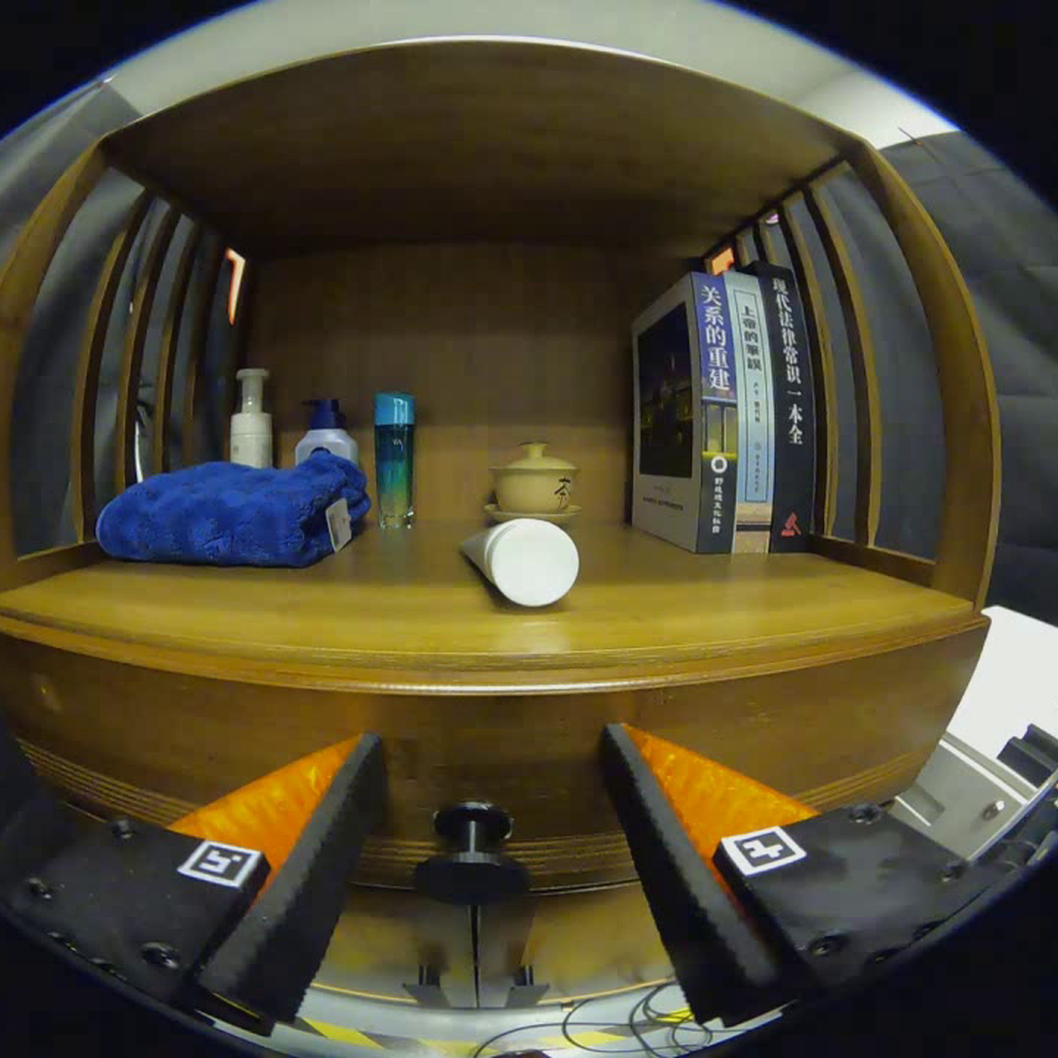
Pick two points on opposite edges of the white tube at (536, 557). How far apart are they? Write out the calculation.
Real size ≈ 4.1 cm
Edge pixels: (487, 584), (572, 539)
Size in the image = √((572 − 487)² + (584 − 539)²) = 96 px
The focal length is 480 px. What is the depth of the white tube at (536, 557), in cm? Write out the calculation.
Distance from the camera = focal length × real size ÷ size in the image = 480 × 4.1 ÷ 96 = 20.5 cm
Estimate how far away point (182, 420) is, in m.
0.420
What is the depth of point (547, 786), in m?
0.151
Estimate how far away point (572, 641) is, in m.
0.167
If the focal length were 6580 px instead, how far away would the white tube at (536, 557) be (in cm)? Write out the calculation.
Distance from the camera = focal length × real size ÷ size in the image = 6580 × 4.1 ÷ 96 = 281.0 cm
